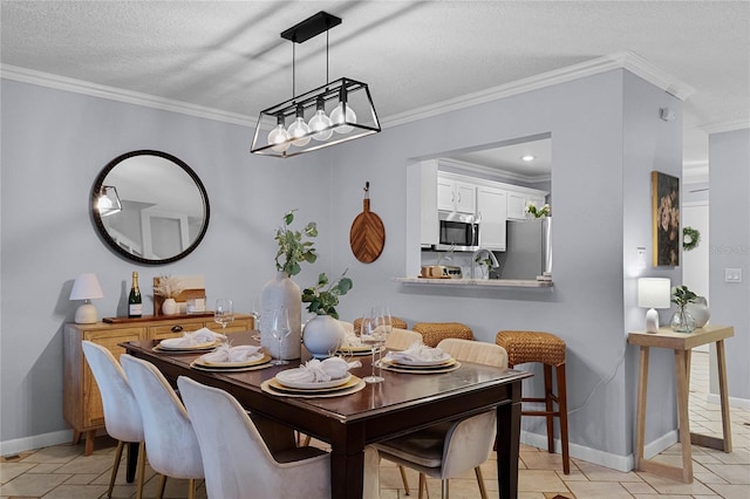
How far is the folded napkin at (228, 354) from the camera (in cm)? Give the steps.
Opposite edges: (202, 355), (264, 355)
Actual size: about 25.9 cm
Size in the image = 264 - 202 = 62 px
Focal length: about 570 px
Depth = focal length * actual size / size in the image = 570 * 25.9 / 62 = 238.1 cm
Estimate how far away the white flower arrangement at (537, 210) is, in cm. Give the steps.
Opposite edges: (525, 210), (550, 211)
Actual size: about 27.7 cm
Size in the image = sqrt((550 - 525)^2 + (211 - 210)^2) = 25 px
Depth = focal length * actual size / size in the image = 570 * 27.7 / 25 = 631.6 cm
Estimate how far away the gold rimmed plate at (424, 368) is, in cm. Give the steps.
Opposite edges: (380, 367), (461, 365)
Actual size: about 31.9 cm
Size in the image = sqrt((461 - 380)^2 + (367 - 365)^2) = 81 px
Depth = focal length * actual size / size in the image = 570 * 31.9 / 81 = 224.5 cm
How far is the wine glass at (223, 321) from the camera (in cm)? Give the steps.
Opposite edges: (225, 298), (225, 344)
Actual size: about 21.2 cm
Size in the image = 344 - 298 = 46 px
Depth = focal length * actual size / size in the image = 570 * 21.2 / 46 = 262.7 cm
